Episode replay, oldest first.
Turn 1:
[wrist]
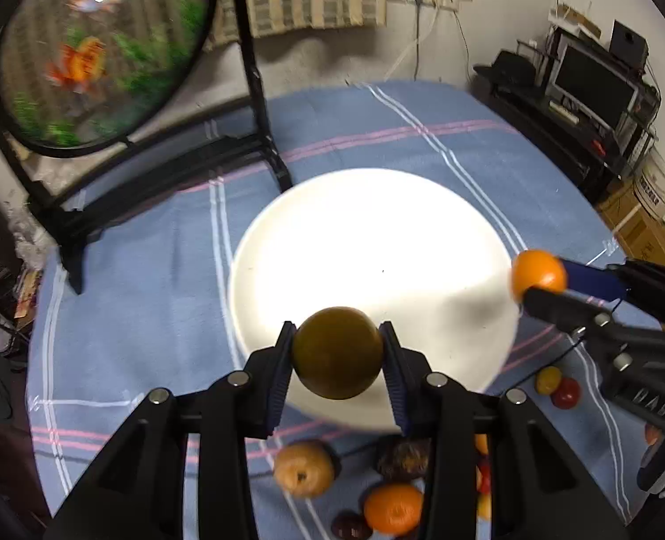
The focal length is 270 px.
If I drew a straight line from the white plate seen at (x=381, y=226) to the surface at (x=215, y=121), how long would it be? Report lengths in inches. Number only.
15.0
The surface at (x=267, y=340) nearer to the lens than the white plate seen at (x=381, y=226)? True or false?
true
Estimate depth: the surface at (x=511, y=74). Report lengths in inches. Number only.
27.2
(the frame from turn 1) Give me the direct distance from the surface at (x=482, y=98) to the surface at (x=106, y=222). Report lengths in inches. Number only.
58.1
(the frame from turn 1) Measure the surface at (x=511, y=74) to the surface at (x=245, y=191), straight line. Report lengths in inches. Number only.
44.4
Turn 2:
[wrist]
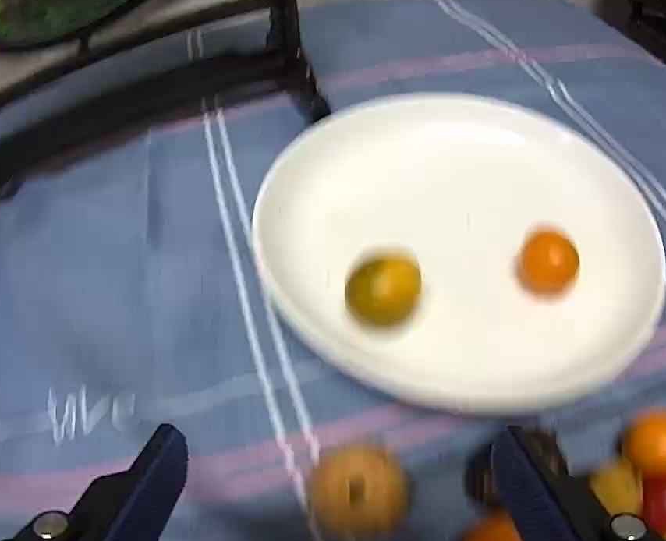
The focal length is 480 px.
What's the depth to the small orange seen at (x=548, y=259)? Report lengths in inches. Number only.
9.9
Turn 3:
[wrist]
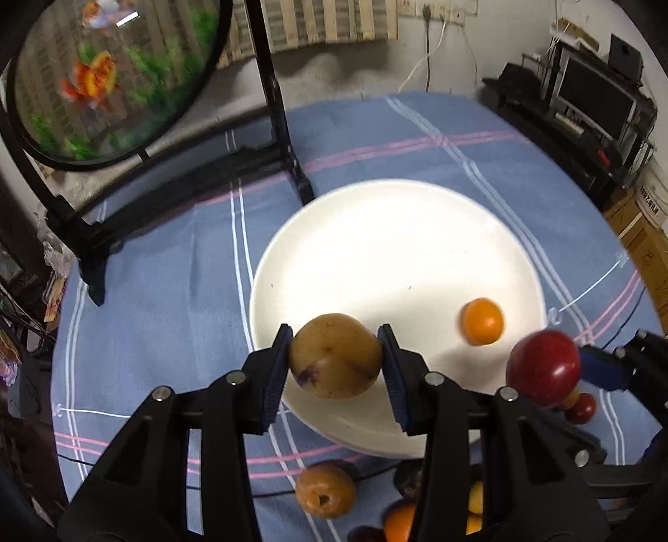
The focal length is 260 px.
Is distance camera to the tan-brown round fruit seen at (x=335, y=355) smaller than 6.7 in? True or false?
true
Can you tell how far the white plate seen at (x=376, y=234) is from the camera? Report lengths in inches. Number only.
10.0
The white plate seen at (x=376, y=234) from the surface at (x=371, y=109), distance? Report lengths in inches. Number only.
11.4
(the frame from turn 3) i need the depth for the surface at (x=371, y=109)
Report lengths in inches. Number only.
15.7
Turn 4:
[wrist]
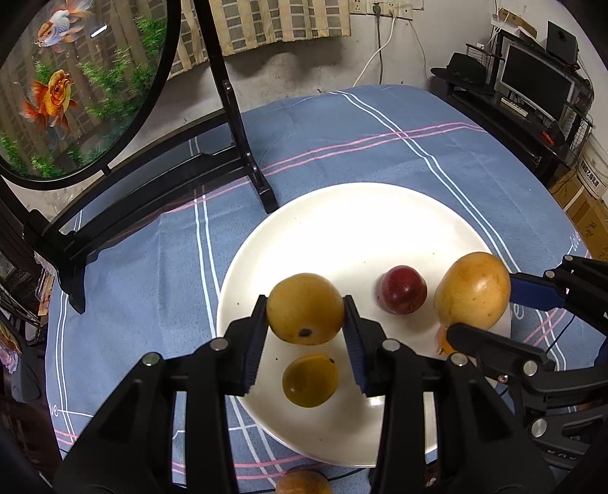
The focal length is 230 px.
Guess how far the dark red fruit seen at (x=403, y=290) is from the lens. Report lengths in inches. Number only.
6.4
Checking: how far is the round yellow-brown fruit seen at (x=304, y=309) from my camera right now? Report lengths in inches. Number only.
3.9
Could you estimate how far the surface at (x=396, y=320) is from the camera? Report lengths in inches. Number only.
7.2
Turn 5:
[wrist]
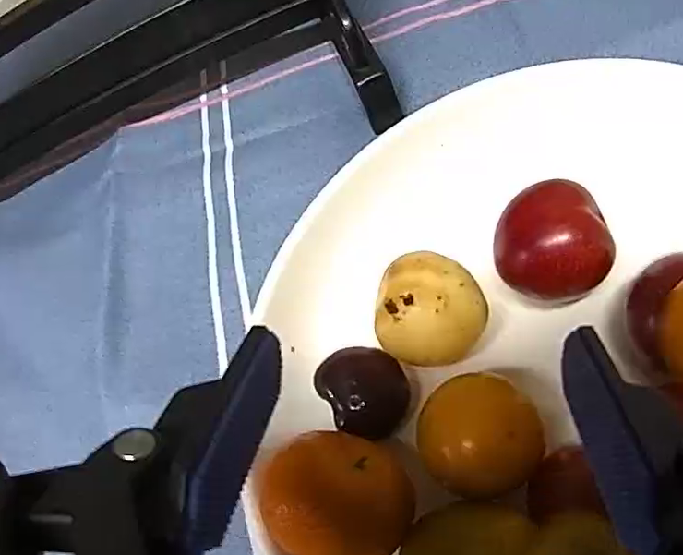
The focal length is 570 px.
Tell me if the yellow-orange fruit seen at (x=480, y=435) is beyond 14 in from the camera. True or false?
false
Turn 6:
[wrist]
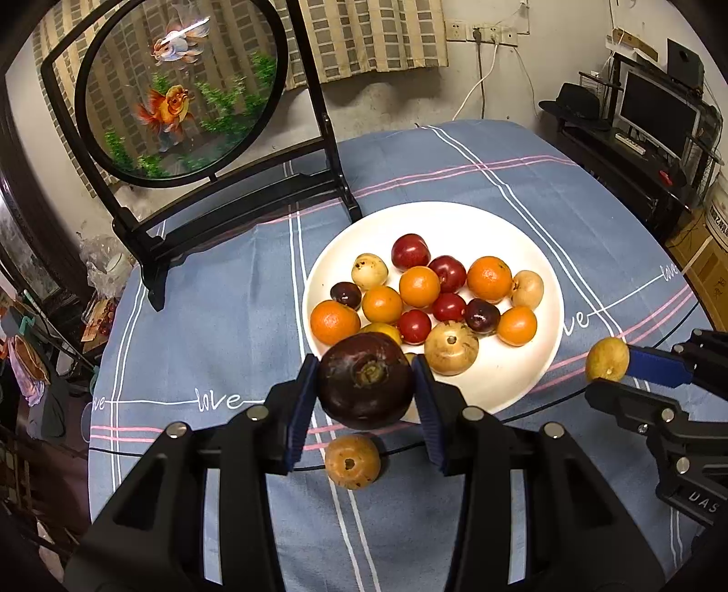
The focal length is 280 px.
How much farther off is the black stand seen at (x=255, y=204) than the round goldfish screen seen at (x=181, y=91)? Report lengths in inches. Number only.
6.3
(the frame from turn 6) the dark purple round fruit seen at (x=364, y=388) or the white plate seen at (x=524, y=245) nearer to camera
dark purple round fruit
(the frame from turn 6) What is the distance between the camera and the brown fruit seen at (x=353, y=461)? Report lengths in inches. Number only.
7.2
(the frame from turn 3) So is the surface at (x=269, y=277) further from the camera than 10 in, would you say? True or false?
false
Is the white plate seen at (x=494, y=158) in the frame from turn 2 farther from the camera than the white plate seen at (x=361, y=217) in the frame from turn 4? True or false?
true
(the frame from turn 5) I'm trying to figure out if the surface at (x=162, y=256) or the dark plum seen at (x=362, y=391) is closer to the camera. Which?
dark plum seen at (x=362, y=391)
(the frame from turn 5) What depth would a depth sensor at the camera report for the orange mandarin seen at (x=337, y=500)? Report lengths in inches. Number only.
5.8
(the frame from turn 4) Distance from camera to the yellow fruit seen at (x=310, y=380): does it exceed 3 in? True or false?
true
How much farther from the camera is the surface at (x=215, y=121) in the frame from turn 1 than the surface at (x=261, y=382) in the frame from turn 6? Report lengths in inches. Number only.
6.3
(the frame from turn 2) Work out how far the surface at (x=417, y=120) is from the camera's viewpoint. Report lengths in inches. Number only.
13.9
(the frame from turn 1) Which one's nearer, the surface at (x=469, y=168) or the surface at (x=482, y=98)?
surface at (x=469, y=168)
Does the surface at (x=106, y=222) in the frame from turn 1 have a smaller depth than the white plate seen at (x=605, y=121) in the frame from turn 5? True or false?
false
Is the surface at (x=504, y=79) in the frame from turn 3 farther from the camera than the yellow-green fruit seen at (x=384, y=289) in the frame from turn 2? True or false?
true
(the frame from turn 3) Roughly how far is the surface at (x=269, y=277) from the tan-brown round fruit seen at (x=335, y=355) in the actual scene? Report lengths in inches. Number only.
5.4
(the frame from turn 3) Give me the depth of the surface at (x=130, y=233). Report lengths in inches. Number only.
11.2
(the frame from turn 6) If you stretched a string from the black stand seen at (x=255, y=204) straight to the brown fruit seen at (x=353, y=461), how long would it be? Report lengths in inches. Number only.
14.1
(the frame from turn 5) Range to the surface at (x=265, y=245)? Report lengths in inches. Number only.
10.0
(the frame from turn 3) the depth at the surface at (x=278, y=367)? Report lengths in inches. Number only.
3.6
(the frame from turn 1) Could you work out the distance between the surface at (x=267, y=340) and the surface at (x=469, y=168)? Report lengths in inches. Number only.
12.7
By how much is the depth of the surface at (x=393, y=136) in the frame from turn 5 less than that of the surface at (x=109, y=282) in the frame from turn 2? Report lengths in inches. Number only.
3.3
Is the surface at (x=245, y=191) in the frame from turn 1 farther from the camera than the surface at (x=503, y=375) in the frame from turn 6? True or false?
true
